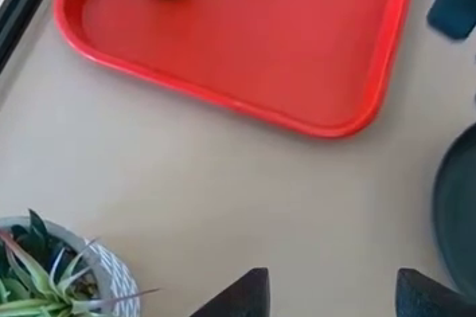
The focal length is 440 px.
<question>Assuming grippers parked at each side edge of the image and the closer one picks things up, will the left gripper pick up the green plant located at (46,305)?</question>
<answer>Yes</answer>
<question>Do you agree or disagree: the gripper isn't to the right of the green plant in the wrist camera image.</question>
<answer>Disagree</answer>
